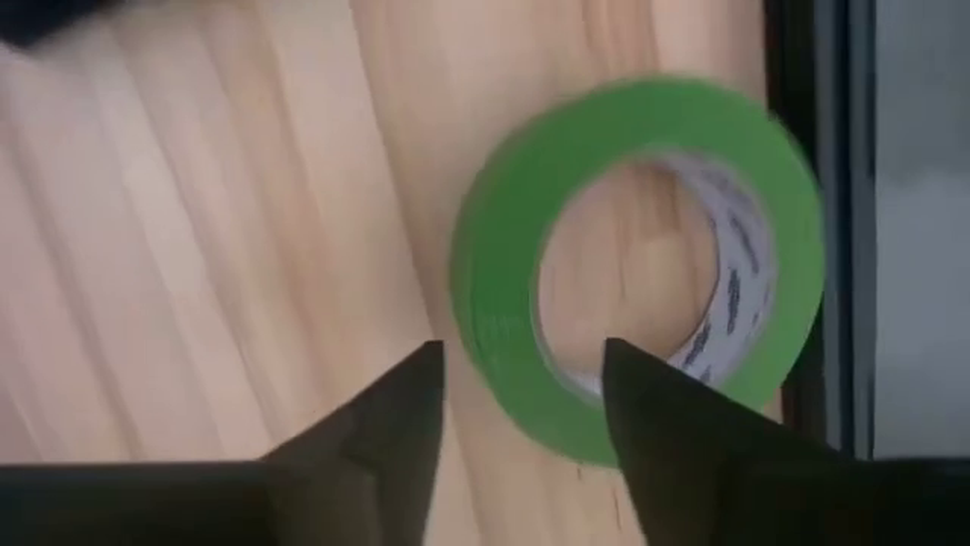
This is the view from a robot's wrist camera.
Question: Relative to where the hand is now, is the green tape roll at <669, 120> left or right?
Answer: Right.

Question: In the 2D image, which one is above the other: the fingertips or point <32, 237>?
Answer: Point <32, 237>.

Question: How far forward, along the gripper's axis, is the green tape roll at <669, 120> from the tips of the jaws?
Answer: 1.9 in.

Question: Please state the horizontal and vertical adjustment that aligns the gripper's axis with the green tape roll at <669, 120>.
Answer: Right 1.7 in, then up 1.9 in.

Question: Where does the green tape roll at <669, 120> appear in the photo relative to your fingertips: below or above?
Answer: Above.

